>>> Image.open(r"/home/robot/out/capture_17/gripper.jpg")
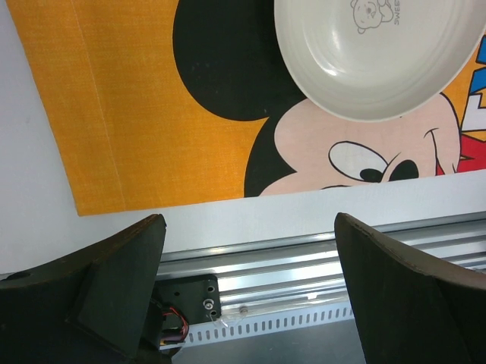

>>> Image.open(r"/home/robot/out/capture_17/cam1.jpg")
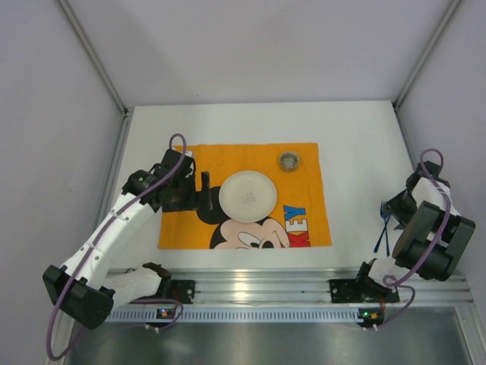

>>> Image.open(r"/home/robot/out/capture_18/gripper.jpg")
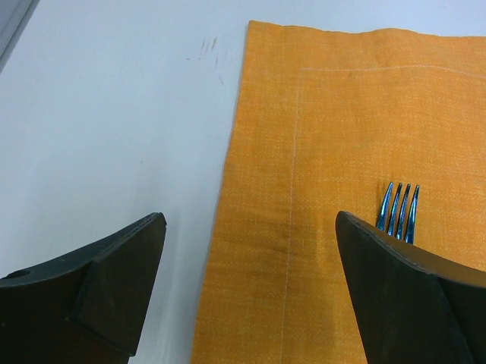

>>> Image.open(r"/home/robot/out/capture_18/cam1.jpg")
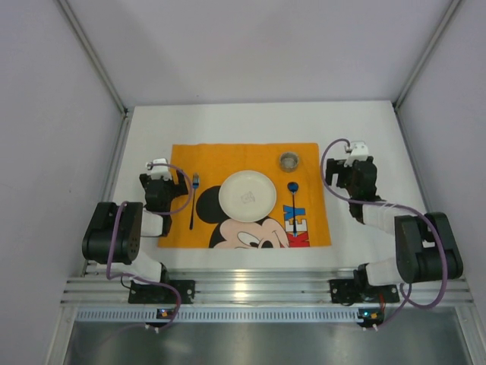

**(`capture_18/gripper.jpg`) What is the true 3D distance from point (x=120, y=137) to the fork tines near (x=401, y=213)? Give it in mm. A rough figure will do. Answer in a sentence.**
That's roughly 194 millimeters.

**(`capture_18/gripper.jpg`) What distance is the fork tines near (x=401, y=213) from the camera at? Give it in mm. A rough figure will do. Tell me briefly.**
Maybe 178 millimeters.

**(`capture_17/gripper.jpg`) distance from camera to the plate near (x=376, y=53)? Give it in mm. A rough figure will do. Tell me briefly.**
280 millimeters, roughly.

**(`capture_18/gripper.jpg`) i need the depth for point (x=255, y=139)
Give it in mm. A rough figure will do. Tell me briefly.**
205 millimeters or so.

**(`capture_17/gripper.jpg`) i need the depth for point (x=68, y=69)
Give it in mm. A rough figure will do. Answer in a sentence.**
It's about 248 millimeters away.

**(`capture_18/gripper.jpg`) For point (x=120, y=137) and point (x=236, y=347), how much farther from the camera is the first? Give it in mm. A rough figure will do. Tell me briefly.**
About 55 millimeters further away.

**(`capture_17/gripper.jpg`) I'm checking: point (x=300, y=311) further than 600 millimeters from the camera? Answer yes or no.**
no

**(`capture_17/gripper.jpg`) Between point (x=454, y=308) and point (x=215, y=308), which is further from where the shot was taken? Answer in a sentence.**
That would be point (x=215, y=308).

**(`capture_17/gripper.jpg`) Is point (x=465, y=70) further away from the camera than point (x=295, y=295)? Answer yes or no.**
no

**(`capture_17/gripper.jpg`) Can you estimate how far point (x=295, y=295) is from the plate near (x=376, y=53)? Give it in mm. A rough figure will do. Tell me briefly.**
Straight line: 305 millimeters.

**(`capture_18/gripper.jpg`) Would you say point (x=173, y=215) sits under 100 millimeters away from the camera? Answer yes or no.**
no

